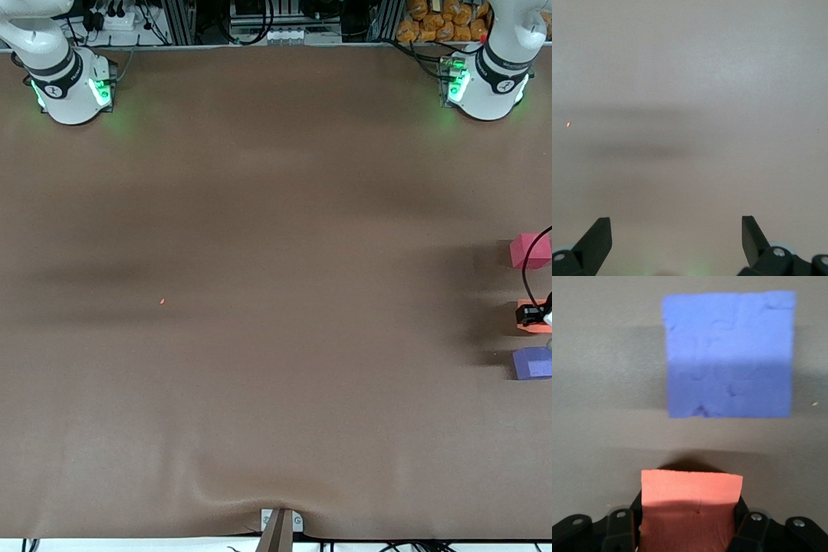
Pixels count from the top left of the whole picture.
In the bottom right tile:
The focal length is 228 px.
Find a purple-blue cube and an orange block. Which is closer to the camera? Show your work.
Purple-blue cube: at (730, 353), depth ~ 10.9 cm
Orange block: at (692, 491), depth ~ 13.1 cm
Compare the depths: 10.9 < 13.1
Answer: purple-blue cube
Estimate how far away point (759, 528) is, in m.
0.105
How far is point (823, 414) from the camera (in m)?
0.170
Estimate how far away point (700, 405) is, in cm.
11.3
